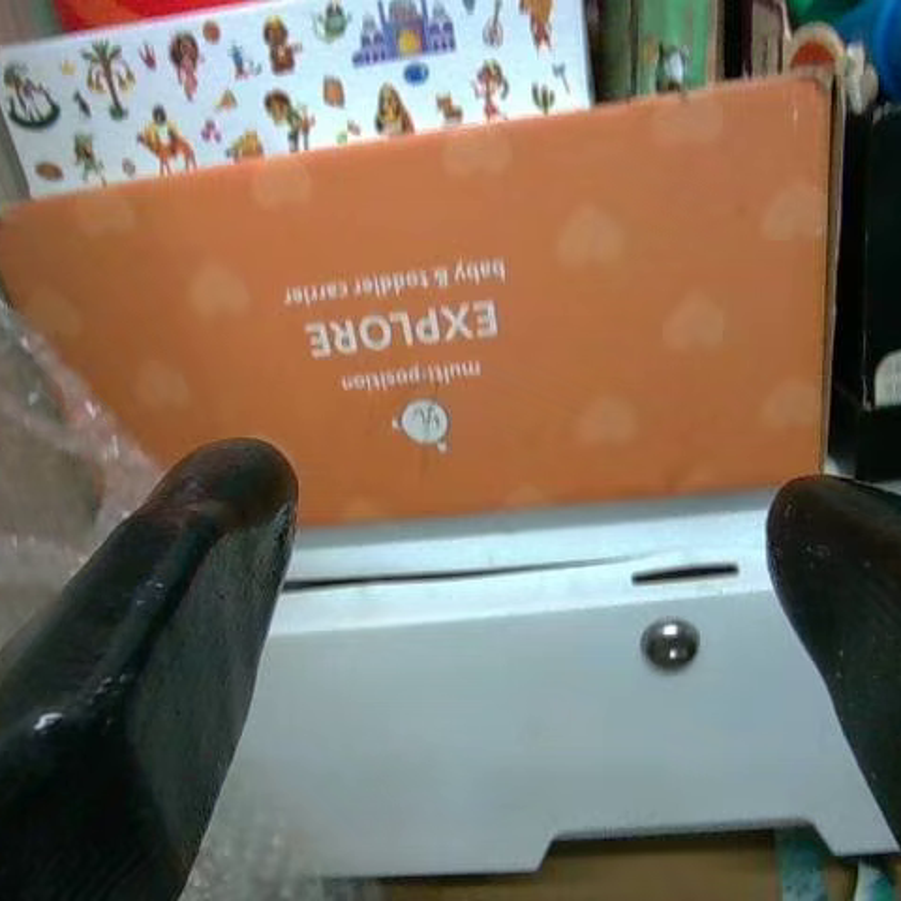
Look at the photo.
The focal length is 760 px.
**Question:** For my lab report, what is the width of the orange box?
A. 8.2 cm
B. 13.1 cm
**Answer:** B. 13.1 cm

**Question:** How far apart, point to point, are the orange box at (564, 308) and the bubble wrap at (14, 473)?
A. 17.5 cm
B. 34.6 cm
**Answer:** A. 17.5 cm

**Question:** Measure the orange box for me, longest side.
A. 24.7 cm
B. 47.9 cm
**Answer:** A. 24.7 cm

